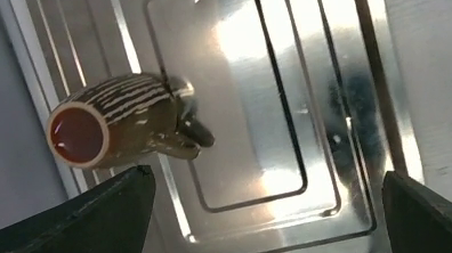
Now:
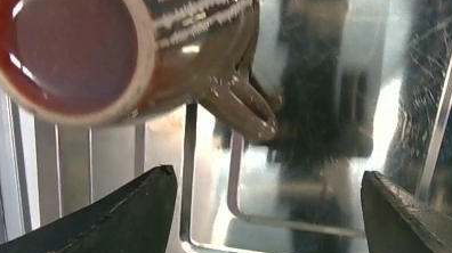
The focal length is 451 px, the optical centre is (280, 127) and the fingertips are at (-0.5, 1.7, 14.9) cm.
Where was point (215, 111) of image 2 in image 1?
[163, 151]
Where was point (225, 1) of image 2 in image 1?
[142, 100]
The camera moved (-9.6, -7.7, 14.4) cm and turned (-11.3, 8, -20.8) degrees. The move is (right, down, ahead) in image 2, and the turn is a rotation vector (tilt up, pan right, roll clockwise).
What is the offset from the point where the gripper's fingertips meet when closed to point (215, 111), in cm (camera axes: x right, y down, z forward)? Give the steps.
Match in image 1: (163, 151)
Lens distortion: small
Without the rotation = (163, 151) rotated by (11.3, -8, 20.8) degrees = (107, 4)
Disparity in x = 107 - 215 = -108 px
Pixels from centre = 107 - 280 = -173 px
Depth = (focal length * move right - pixels from centre * move ahead) / disparity = (451 * (-9.6) - (-173) * 14.4) / (-108) = (-4329.6 - (-2491.2)) / (-108) = -1838.4 / (-108) = 17.0 cm
Right of the camera = (x - centre x) * depth / focal length = (215 - 280) * 17.0 / 451 = -2.5 cm
Down from the camera = (y - centre y) * depth / focal length = (111 - 127) * 17.0 / 451 = -0.6 cm
From the fingertips = (right, down, depth) - fingertips = (-2.5, -0.6, 17.0) - (-0.5, 1.7, 14.9) = (-2.0, -2.3, 2.1) cm
Between the fingers? no
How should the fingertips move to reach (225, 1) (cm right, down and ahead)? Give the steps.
Match in image 1: (142, 100)
Lens distortion: small
Without the rotation = (142, 100) rotated by (11.3, -8, 20.8) degrees = (101, -59)
Disparity in x = 101 - 225 = -124 px
Pixels from centre = 101 - 280 = -179 px
Depth = (focal length * move right - pixels from centre * move ahead) / disparity = (451 * (-9.6) - (-179) * 14.4) / (-124) = (-4329.6 - (-2577.6)) / (-124) = -1752 / (-124) = 14.1 cm
Right of the camera = (x - centre x) * depth / focal length = (225 - 280) * 14.1 / 451 = -1.7 cm
Down from the camera = (y - centre y) * depth / focal length = (1 - 127) * 14.1 / 451 = -3.9 cm
From the fingertips = (right, down, depth) - fingertips = (-1.7, -3.9, 14.1) - (-0.5, 1.7, 14.9) = (-1.2, -5.6, -0.8) cm
Between the fingers? no
